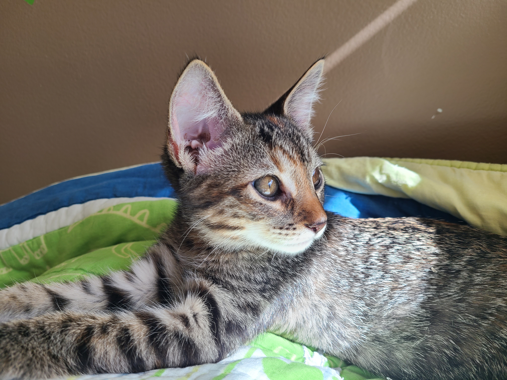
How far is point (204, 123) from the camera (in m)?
0.231
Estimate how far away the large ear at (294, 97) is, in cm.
27.7
